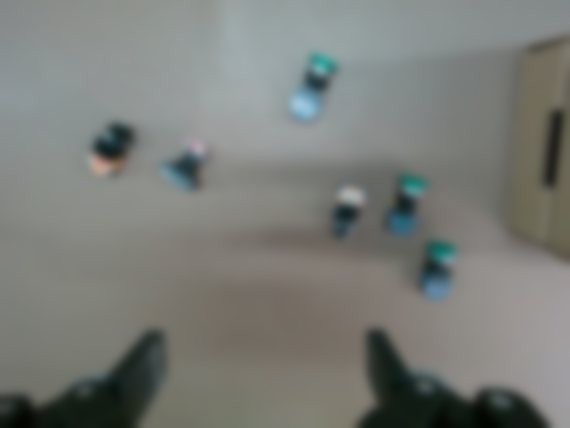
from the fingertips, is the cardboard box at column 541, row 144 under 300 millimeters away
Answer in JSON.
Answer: {"value": false}
